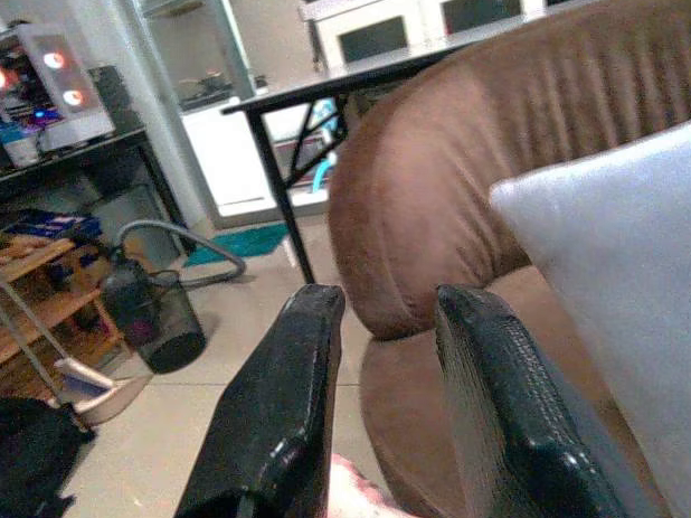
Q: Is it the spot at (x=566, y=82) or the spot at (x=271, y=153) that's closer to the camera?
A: The spot at (x=566, y=82)
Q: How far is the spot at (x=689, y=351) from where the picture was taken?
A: 24.4 cm
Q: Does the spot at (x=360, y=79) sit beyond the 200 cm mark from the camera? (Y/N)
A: N
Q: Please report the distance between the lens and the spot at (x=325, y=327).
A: 7.6 cm
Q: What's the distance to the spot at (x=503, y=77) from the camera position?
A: 69.9 cm
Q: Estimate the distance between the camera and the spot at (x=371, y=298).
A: 61.4 cm
